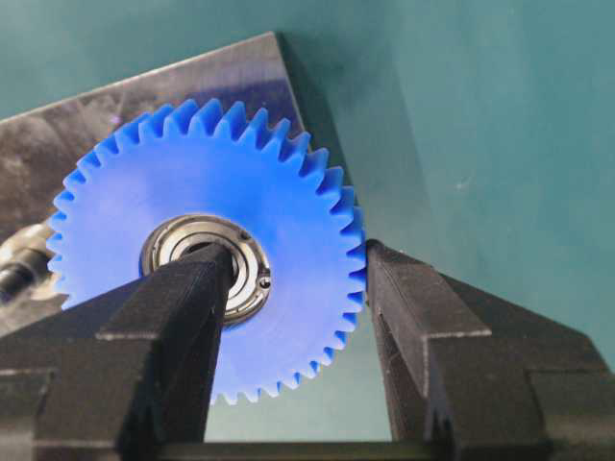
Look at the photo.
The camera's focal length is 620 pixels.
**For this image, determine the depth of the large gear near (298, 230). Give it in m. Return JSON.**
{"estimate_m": 0.15}

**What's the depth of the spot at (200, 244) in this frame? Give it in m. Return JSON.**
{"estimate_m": 0.16}

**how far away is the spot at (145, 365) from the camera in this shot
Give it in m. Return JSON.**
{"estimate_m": 0.09}

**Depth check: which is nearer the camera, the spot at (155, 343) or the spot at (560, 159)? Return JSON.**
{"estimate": "spot at (155, 343)"}

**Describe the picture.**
A robot gripper's two black fingers are positioned at a blue toothed gear with a metal center, which sits over a metal plate on a green surface.

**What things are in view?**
A blue gear with a metal hub, a metal plate, a metal rod-like part, black gripper fingers and a green surface are in view.

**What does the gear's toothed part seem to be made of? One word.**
Plastic

